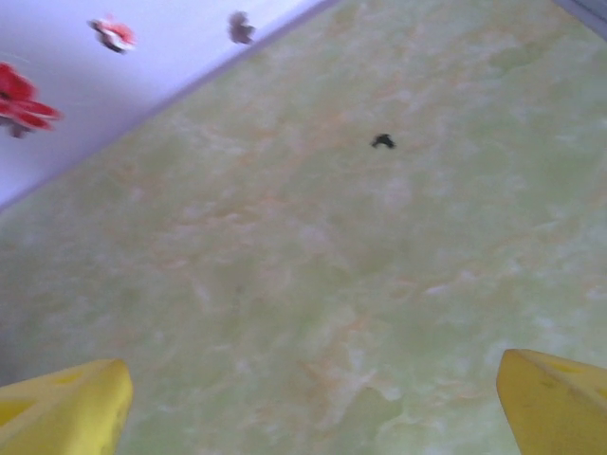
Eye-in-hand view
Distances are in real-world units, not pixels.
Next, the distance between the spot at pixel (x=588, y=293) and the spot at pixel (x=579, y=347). 3 cm
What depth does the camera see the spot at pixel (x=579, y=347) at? 22 cm
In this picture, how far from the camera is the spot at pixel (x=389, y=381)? 25 cm
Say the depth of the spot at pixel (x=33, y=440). 6 cm
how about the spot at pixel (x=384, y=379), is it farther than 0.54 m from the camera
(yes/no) No
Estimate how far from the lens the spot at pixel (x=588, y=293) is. 23 cm
